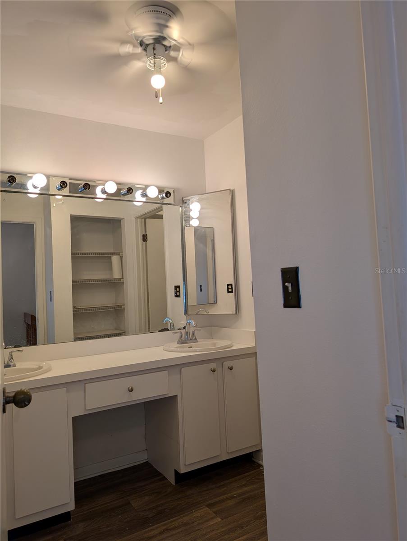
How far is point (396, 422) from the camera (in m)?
0.706
